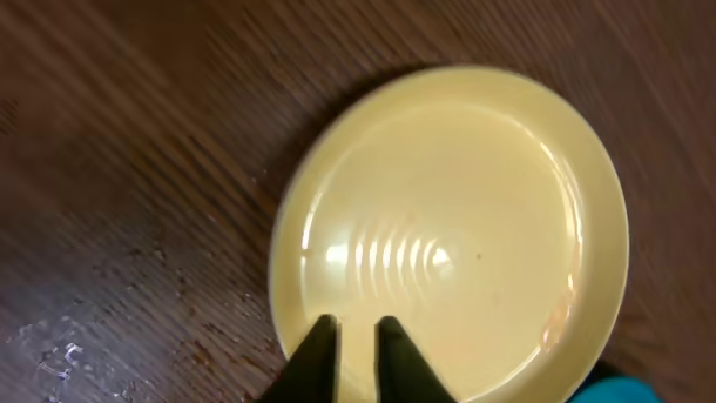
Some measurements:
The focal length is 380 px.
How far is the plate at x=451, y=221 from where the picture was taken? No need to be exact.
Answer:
20 centimeters.
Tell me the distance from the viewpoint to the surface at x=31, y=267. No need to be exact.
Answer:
16 centimeters.
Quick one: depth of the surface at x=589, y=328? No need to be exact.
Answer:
21 centimeters.
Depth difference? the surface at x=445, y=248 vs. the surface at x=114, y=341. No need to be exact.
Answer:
4 centimeters.
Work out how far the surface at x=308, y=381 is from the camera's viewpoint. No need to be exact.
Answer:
6 centimeters.
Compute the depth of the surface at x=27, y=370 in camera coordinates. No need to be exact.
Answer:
16 centimeters.
